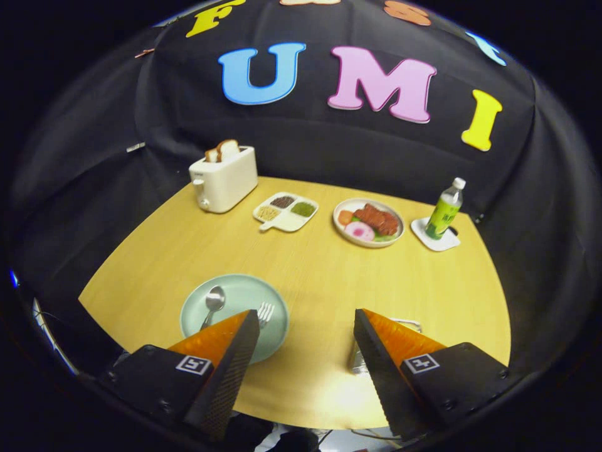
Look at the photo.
Who's farther from the camera here, point (253,97) or the green plate?
Point (253,97)
Give a pixel on the spoon, and its distance along the optical axis in cm.
(212,302), 34.3 centimetres
Could you check if point (417,122) is closer to the camera than 30 centimetres?
No
How far do you reckon point (343,373) is from point (391,252)?
34.4 centimetres
Give a pixel on the tabletop, and its distance along the optical axis in cm.
(311,276), 41.7 centimetres
